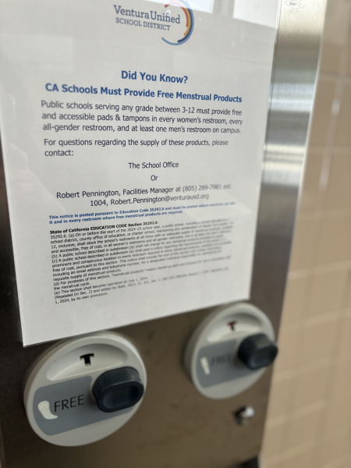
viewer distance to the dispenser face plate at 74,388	344 mm
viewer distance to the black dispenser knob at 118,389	343 mm
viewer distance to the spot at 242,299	410 mm
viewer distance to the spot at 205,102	335 mm
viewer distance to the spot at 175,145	333 mm
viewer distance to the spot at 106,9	291 mm
